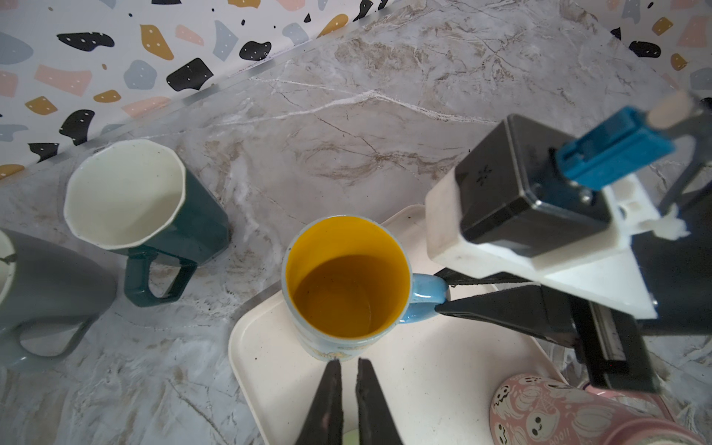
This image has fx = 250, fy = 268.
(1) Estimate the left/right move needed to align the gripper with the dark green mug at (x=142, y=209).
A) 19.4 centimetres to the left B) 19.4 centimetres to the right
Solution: A
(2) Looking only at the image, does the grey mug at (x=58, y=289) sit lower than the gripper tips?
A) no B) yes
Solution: A
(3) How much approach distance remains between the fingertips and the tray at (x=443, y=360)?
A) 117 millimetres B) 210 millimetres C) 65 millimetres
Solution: A
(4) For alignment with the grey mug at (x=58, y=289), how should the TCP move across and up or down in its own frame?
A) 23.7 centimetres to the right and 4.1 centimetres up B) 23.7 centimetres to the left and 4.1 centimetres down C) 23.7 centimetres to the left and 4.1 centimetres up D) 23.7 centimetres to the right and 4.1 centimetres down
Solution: B
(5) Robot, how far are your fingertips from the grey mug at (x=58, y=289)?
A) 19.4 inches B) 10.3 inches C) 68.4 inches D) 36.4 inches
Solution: B
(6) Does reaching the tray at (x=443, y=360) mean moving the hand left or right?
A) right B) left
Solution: A
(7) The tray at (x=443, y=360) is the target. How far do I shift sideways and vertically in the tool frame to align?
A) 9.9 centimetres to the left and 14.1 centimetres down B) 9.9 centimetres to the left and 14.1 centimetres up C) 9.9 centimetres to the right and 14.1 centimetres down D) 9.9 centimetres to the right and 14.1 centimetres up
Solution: C
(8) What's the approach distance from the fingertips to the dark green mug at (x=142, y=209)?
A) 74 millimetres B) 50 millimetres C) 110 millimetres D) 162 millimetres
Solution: D
